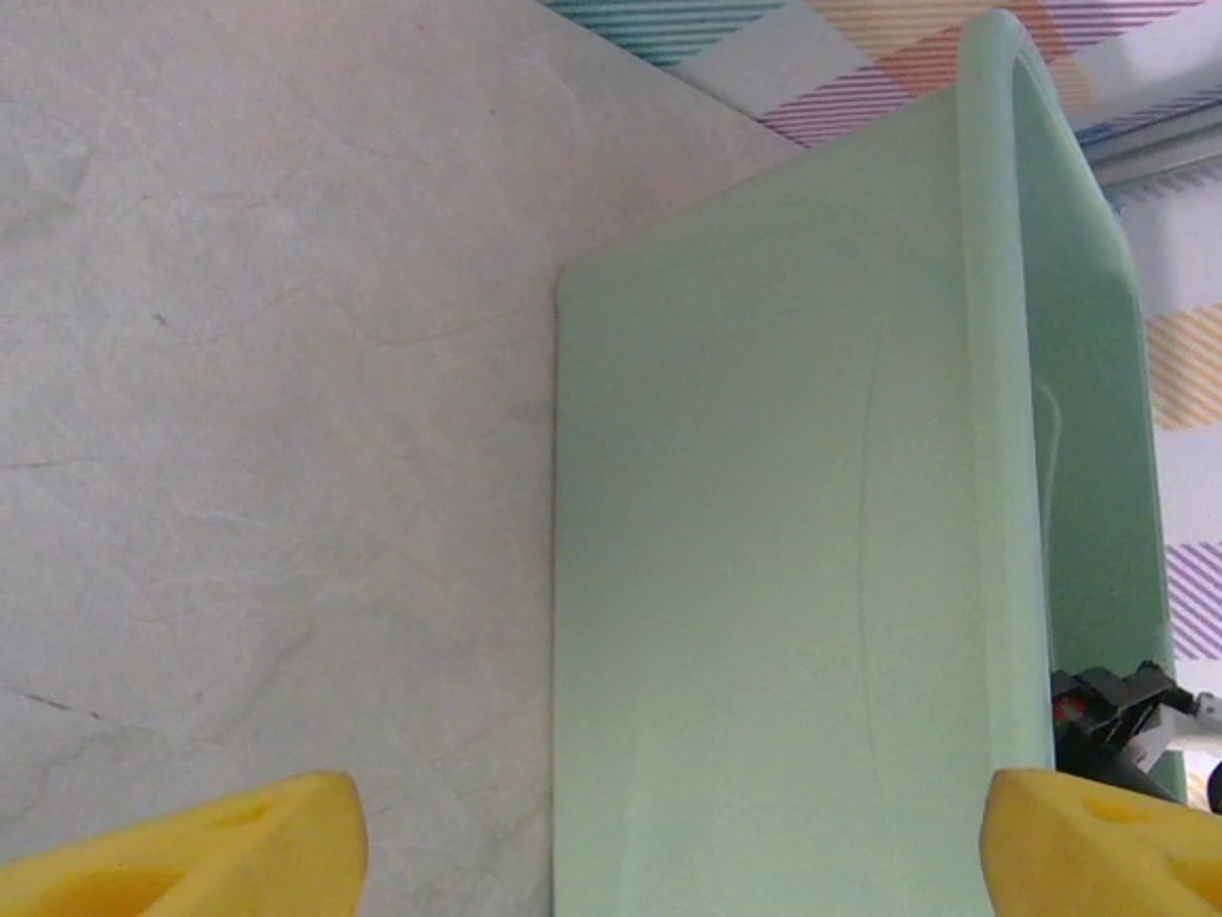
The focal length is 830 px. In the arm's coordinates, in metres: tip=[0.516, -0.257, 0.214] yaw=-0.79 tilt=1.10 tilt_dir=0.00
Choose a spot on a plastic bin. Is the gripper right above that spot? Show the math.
Plastic bin: pixel (839, 382)
Where the gripper would land: (49, 753)
Gap right in the picture ≈ 0.144 m
Gap up in the picture ≈ 0.105 m
Picture right, in the arm's axes = (cos(yaw), sin(yaw)) = (cos(-0.79), sin(-0.79)) = (0.704, -0.710)
Picture up, in the arm's axes = (-sin(yaw), cos(yaw)) = (0.710, 0.704)
Move = gap right × picture right + gap up × picture up = 0.144 × (0.704, -0.710) + 0.105 × (0.710, 0.704) = (0.176, -0.028) m
New position = tip + move = (0.516, -0.257) + (0.176, -0.028) = (0.692, -0.285) m
Distance to move = √(0.176² + (-0.028)²) = 0.178 m
Lined up (within 0.02 m)? 0.178 ≥ 0.02, so no
